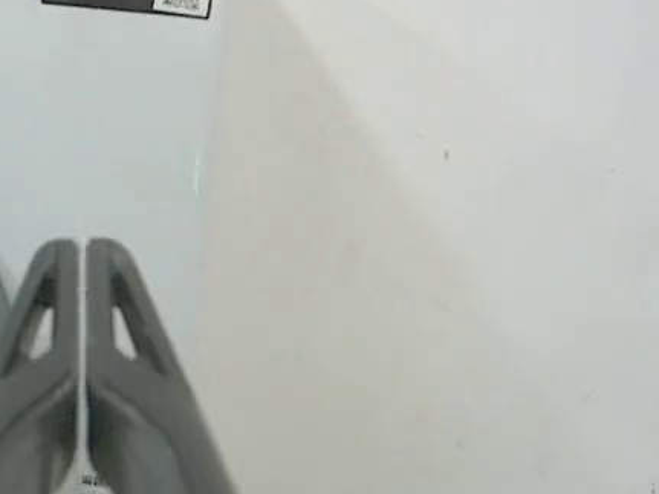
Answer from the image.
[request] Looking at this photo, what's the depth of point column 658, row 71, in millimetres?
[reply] That's 893 millimetres.
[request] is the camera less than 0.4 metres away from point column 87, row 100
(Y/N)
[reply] Y
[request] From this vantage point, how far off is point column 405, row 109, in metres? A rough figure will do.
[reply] Depth: 0.85 metres.
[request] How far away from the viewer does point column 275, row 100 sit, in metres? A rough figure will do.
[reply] It's 0.82 metres away.
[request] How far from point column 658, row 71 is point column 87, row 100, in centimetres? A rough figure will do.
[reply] They're about 74 centimetres apart.
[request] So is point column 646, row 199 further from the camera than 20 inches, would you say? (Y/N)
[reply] Y
